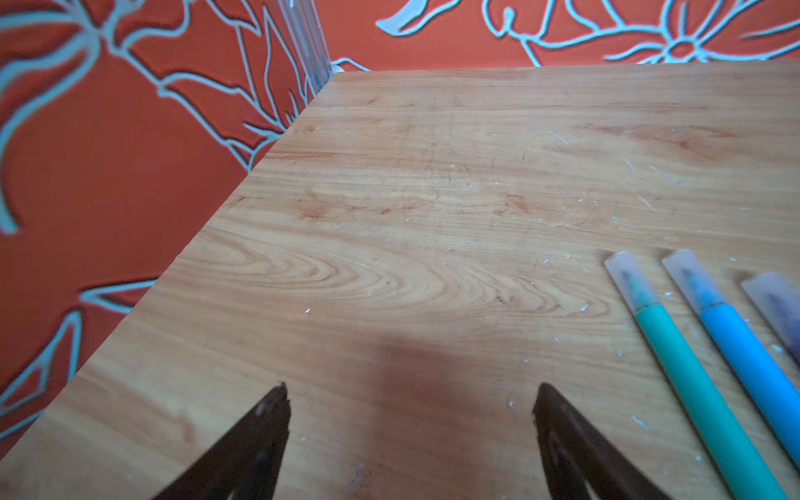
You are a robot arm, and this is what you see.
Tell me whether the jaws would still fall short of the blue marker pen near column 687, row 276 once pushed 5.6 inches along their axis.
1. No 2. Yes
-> 1
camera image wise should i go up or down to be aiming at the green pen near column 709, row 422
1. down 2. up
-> 1
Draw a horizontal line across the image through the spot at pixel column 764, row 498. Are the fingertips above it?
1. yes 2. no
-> 1
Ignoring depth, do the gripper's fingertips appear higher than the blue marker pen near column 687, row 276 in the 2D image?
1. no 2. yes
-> 1
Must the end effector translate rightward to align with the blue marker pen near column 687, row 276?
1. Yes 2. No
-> 1
